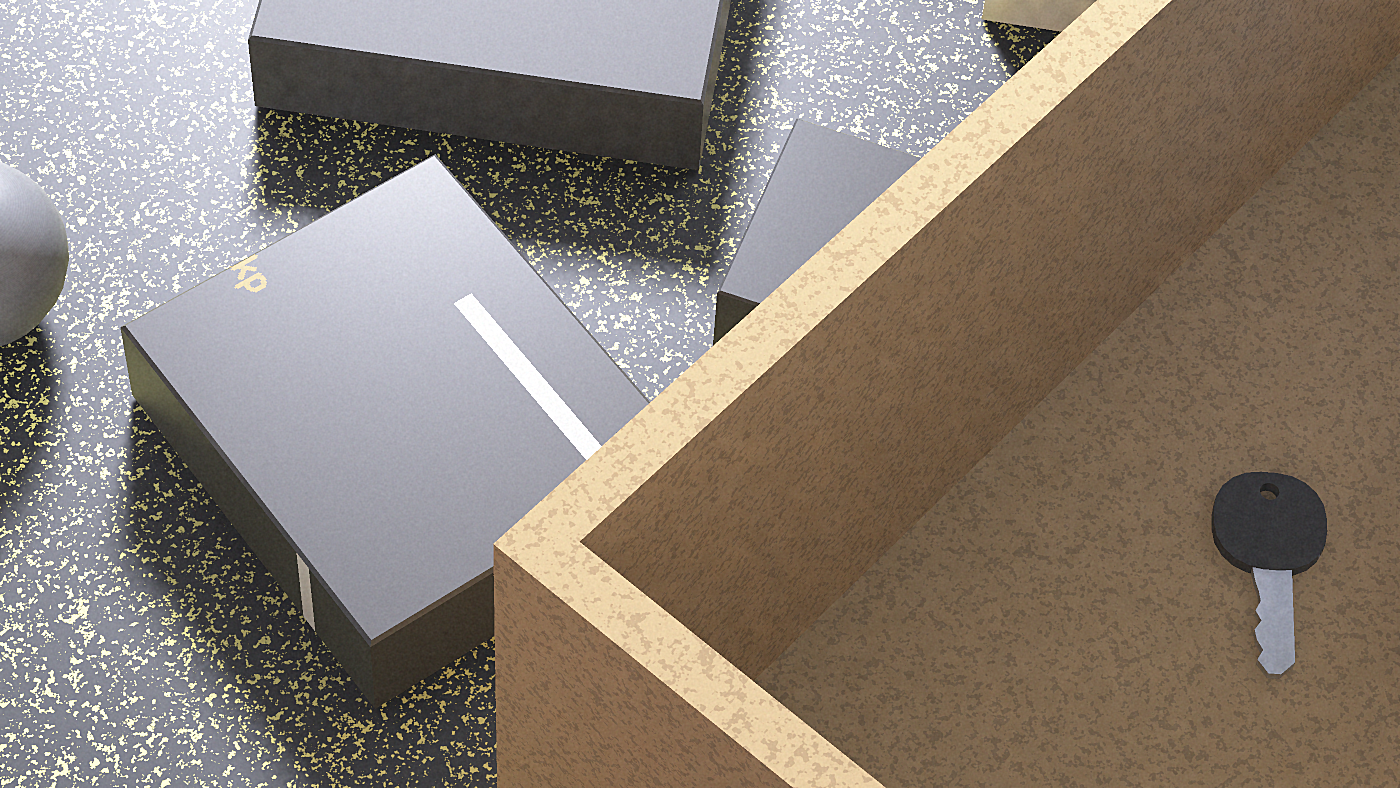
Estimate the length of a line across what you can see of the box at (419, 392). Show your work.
Actual size ≈ 8.0 cm
Edges: (239, 533), (553, 290)
Size in pixels = √((553 − 239)² + (533 − 290)²) = 397 px
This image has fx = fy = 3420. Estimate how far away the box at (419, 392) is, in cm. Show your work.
Distance from the camera = focal length × actual size / size in pixels = 3420 × 8.0 / 397 = 68.9 cm
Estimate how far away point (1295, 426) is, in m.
0.717
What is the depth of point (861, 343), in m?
0.607
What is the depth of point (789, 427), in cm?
60.4
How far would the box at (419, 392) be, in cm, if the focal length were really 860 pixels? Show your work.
Distance from the camera = focal length × actual size / size in pixels = 860 × 8.0 / 397 = 17.3 cm
